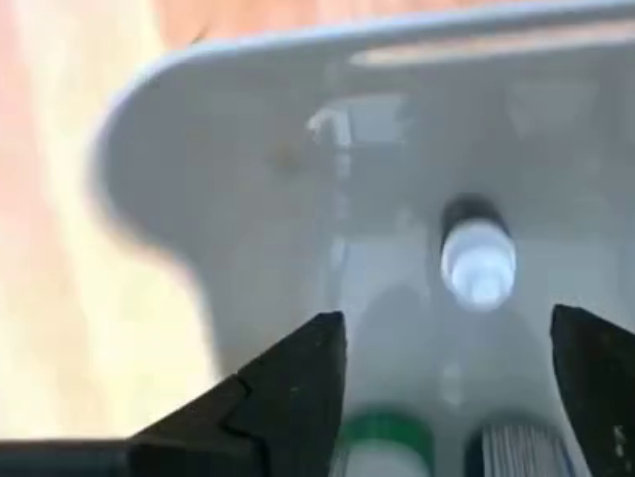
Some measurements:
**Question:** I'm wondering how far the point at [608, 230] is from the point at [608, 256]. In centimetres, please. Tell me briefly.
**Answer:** Close to 0.8 centimetres.

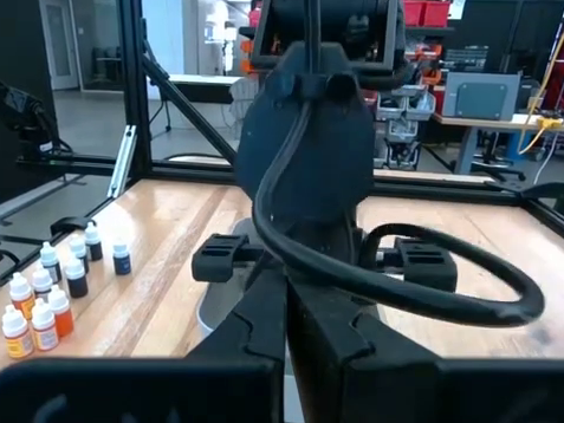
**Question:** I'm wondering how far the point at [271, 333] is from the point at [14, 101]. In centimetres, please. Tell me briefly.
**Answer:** Close to 81.3 centimetres.

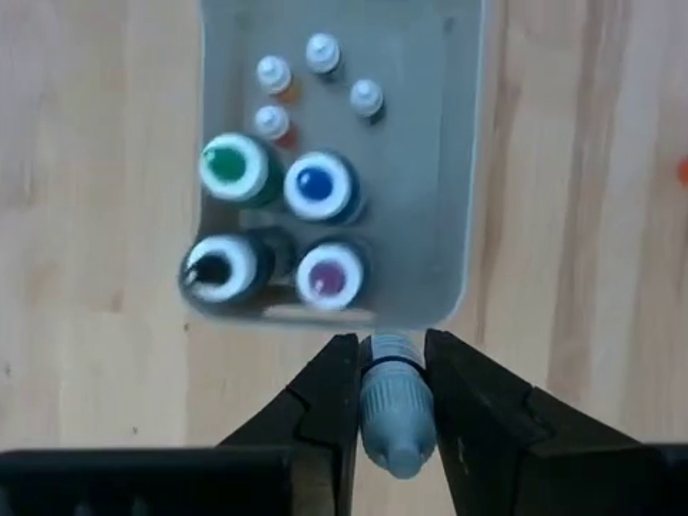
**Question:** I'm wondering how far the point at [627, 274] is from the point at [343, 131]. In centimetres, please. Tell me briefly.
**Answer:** Close to 19.5 centimetres.

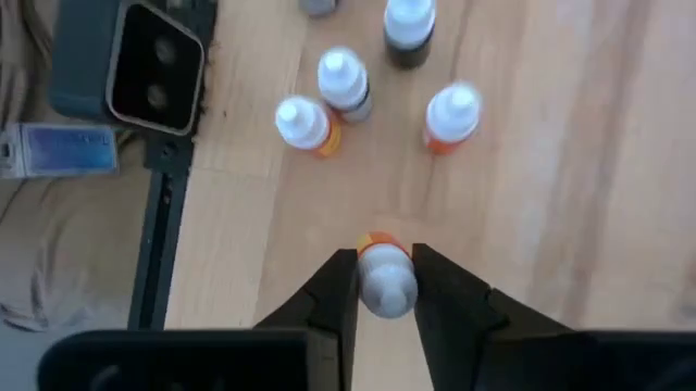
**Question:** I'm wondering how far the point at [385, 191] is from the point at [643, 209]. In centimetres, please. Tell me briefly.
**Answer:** Close to 10.4 centimetres.

